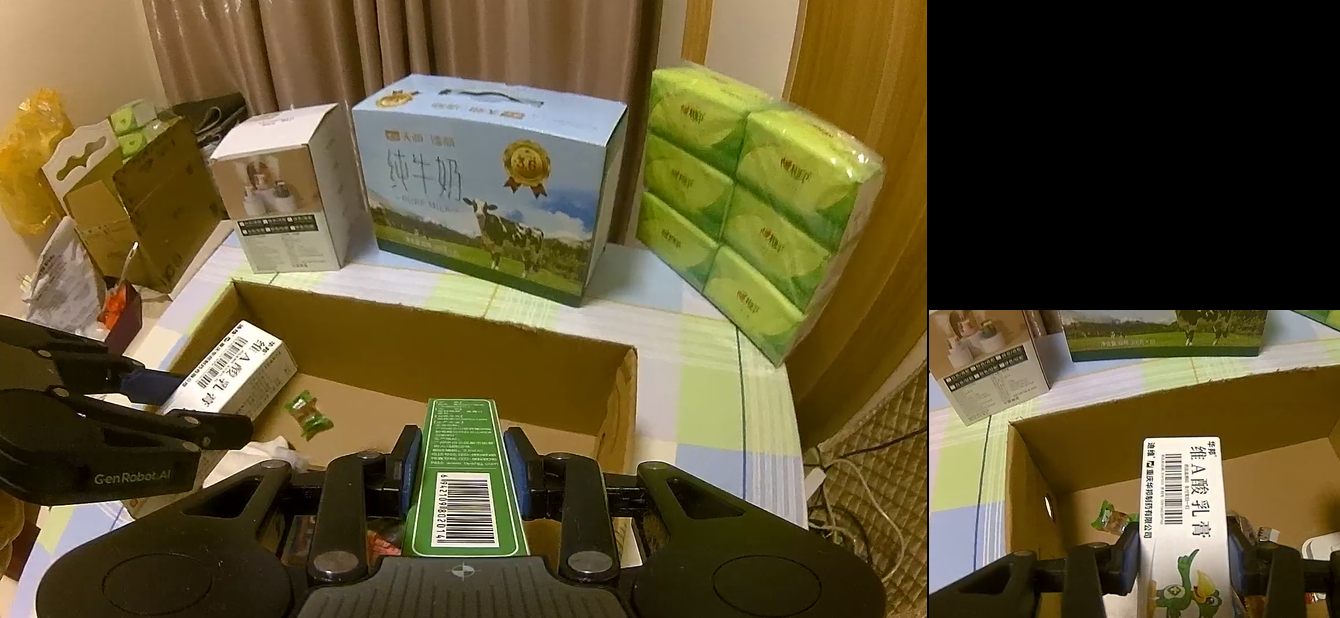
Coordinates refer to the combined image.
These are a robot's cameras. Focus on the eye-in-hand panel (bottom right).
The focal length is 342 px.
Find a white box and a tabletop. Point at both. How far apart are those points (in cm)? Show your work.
White box: at (1182, 519), depth ~ 14.8 cm
Tabletop: at (953, 487), depth ~ 35.5 cm
Gap in the image plane ~ 29.1 cm
Depth gap = 35.5 - 14.8 = 20.7 cm
Total distance = sqrt(gap in the image plane**2 + depth gap**2) = sqrt(29.1**2 + 20.7**2) = 35.7 cm
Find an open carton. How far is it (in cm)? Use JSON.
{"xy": [1035, 478], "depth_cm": 27.6}
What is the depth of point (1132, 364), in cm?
47.2
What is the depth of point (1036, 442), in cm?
27.3
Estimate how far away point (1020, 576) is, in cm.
7.9
